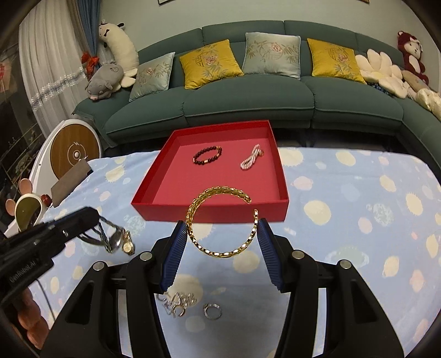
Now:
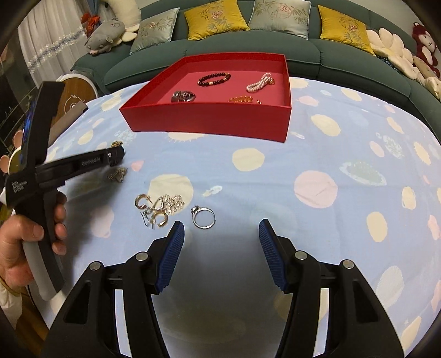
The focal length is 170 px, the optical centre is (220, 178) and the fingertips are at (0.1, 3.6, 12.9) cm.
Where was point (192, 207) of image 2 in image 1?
[204, 304]
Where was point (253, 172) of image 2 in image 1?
[250, 274]
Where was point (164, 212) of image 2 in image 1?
[182, 306]
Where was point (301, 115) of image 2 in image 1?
[295, 205]
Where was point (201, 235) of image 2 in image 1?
[211, 322]
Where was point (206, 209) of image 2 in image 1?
[214, 305]
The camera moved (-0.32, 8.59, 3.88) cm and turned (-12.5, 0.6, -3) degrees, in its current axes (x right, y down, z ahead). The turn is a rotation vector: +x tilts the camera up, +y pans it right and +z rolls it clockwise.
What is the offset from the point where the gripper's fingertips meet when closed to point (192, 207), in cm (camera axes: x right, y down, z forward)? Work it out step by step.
Match in image 1: (204, 304)
Lens distortion: too large to triangulate
Depth by eye ~ 15.8 cm
Right of the camera = (x - centre x) * depth / focal length = (192 - 220) * 15.8 / 170 = -2.6 cm
Down from the camera = (y - centre y) * depth / focal length = (207 - 178) * 15.8 / 170 = 2.7 cm
From the fingertips = (right, down, depth) - fingertips = (-2.6, 2.7, 15.8) - (0.1, 3.6, 12.9) = (-2.7, -0.9, 2.9) cm
Would closing now pinch that exact spot? no
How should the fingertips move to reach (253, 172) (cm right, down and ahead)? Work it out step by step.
Match in image 1: (250, 274)
Lens distortion: too large to triangulate
Depth by eye ~ 17.2 cm
Right of the camera = (x - centre x) * depth / focal length = (253 - 220) * 17.2 / 170 = 3.3 cm
Down from the camera = (y - centre y) * depth / focal length = (172 - 178) * 17.2 / 170 = -0.6 cm
From the fingertips = (right, down, depth) - fingertips = (3.3, -0.6, 17.2) - (0.1, 3.6, 12.9) = (3.2, -4.2, 4.3) cm
Would closing now pinch that exact spot? no
